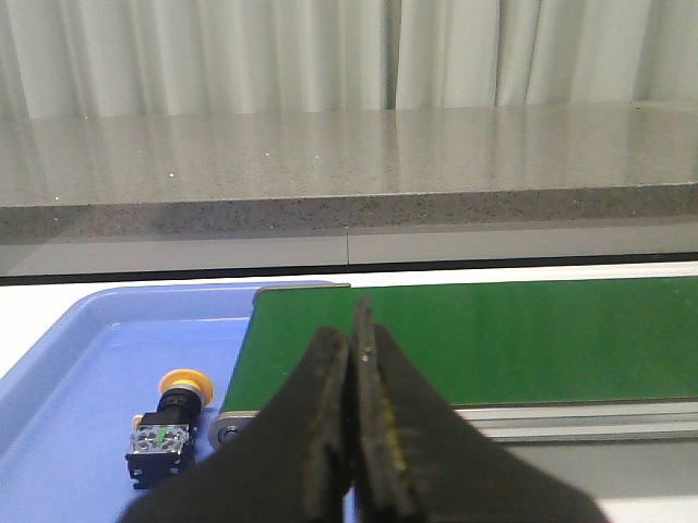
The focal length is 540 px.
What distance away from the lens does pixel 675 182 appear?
576mm

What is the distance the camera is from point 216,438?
11.41 inches

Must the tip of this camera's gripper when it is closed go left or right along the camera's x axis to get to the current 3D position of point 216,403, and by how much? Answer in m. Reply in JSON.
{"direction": "left", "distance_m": 0.096}

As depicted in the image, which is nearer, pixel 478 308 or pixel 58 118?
pixel 478 308

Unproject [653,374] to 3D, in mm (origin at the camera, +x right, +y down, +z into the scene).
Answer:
(176, 78, 314)

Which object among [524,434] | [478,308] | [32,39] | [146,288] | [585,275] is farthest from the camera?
[32,39]

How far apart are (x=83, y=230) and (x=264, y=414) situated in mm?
555

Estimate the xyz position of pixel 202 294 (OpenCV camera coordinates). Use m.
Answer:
(-0.136, 0.051, 0.497)

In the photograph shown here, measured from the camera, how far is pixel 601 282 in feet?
1.377

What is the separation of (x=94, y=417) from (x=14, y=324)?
0.587 ft

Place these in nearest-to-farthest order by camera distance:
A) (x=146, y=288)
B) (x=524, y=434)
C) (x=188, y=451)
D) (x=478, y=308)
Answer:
1. (x=524, y=434)
2. (x=188, y=451)
3. (x=478, y=308)
4. (x=146, y=288)

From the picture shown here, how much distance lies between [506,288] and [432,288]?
0.057 meters

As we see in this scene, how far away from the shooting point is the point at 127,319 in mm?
498

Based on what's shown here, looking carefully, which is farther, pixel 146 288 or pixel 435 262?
pixel 435 262

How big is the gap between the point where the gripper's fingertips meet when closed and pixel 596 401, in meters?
0.229

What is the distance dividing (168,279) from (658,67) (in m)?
1.021

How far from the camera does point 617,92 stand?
1090 mm

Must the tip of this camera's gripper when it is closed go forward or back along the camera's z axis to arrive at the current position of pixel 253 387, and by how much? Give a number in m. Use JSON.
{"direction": "forward", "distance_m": 0.195}

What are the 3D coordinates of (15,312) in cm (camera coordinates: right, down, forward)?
(-31.9, 6.9, 51.9)

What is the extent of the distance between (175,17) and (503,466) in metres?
1.070

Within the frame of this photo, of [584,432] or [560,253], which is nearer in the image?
[584,432]

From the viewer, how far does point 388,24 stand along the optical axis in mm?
998

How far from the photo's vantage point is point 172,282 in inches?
22.82

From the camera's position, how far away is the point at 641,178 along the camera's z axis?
0.598 metres

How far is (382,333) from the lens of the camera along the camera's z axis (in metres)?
0.110

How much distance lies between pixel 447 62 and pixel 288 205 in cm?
60.7

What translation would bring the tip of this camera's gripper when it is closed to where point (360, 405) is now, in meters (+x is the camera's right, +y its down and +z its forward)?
(0.002, -0.006, -0.030)
